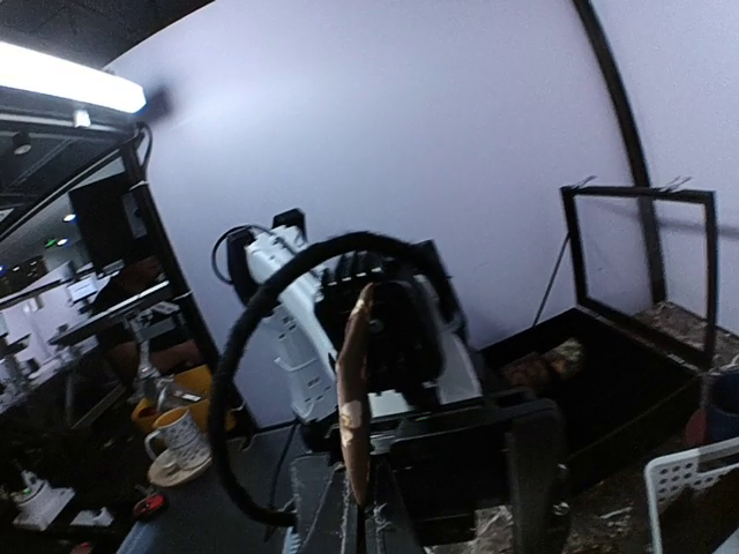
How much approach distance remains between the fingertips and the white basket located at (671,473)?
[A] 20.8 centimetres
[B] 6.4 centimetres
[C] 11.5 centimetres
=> [C]
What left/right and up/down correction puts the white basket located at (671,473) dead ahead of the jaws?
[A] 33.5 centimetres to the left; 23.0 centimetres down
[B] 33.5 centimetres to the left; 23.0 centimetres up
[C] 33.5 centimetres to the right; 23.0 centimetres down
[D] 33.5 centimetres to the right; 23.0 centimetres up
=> [C]
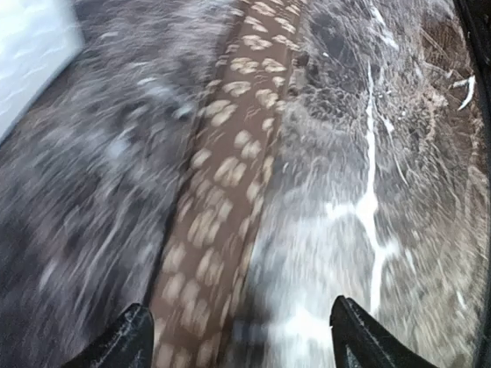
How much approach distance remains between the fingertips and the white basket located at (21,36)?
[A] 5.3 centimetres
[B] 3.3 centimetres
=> [A]
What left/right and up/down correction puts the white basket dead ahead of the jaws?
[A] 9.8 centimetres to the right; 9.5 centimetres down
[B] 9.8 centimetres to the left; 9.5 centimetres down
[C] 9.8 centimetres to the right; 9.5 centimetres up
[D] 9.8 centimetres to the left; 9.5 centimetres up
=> [D]
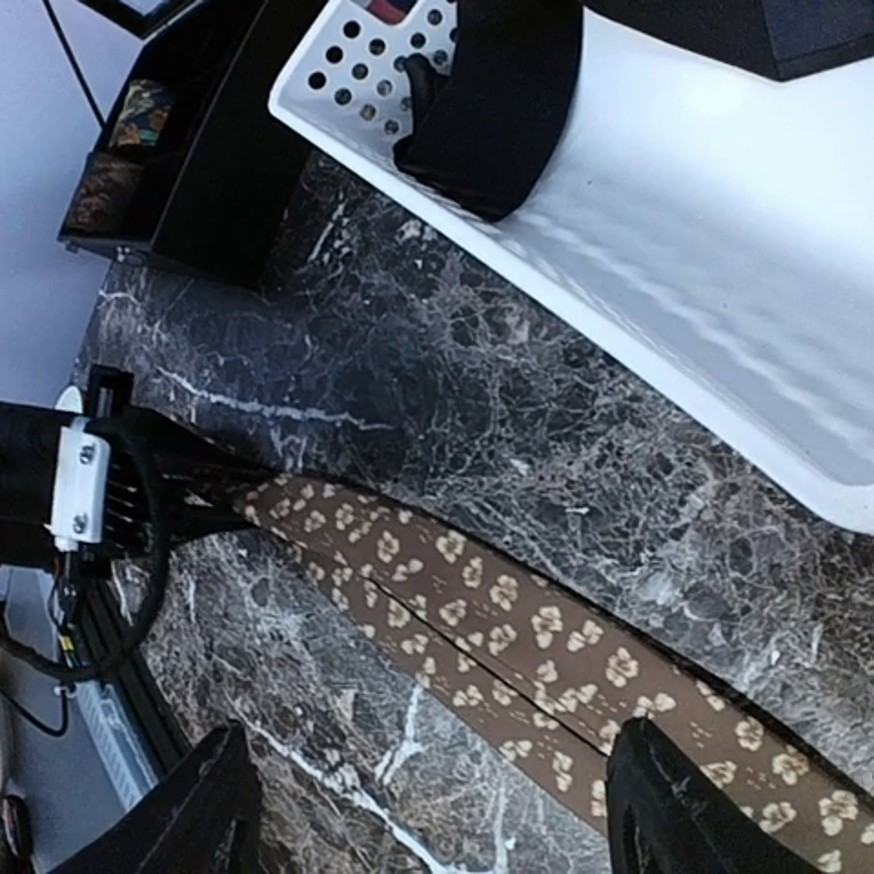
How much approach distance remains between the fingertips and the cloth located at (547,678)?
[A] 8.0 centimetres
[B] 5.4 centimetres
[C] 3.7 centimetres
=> [A]
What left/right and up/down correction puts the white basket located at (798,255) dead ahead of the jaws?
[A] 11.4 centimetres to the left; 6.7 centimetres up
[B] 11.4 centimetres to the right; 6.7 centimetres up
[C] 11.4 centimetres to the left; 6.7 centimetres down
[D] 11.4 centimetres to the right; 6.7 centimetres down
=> [B]
